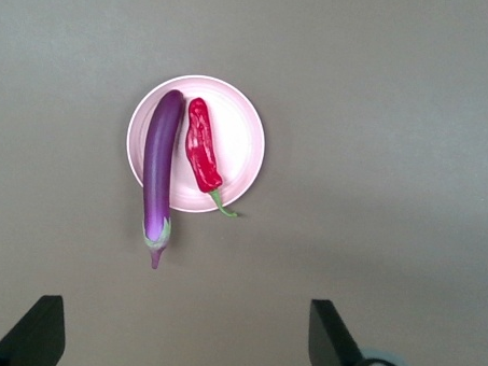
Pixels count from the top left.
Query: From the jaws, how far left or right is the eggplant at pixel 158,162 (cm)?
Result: left: 7 cm
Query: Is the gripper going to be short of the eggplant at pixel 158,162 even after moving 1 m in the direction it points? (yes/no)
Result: no
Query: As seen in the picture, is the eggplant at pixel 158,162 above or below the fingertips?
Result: above
